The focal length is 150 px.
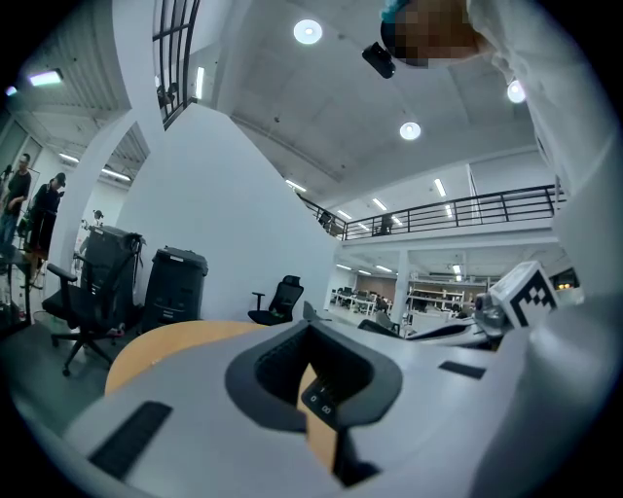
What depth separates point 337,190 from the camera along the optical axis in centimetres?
716.9

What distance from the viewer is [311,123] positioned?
420.4cm

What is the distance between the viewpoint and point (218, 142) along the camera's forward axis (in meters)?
1.91

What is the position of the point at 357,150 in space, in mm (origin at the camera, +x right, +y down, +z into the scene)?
(1785, -3833, 4940)

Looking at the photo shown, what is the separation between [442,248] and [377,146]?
4.18m

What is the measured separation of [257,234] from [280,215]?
0.59 metres

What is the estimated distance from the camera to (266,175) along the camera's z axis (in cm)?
247.6

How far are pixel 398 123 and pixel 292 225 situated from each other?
4.78 m

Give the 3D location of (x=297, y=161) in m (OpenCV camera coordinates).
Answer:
(-0.657, -3.993, 6.147)

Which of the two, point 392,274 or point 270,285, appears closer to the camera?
point 270,285

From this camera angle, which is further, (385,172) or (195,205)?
(385,172)

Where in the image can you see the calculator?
(320, 398)

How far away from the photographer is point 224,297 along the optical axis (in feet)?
6.45

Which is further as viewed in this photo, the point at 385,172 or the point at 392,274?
the point at 392,274

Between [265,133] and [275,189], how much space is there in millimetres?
4104

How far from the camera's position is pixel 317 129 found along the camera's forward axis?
14.545 feet

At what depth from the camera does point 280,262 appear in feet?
8.58

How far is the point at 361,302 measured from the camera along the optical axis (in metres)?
7.78
